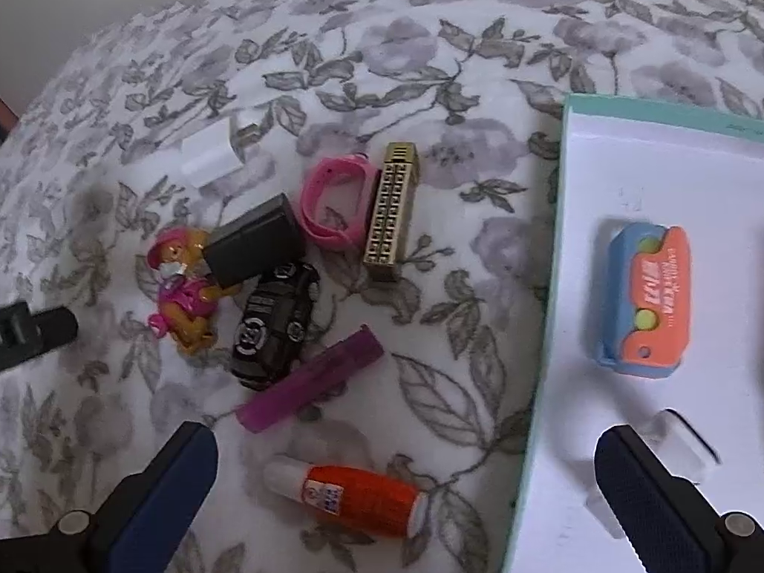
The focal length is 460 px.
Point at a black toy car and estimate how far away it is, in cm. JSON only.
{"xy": [276, 313], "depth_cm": 22.1}
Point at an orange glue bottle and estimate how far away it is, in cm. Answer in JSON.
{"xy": [355, 497], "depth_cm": 17.8}
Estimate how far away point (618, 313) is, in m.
0.18
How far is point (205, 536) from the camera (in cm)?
20.3
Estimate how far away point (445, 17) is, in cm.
32.2
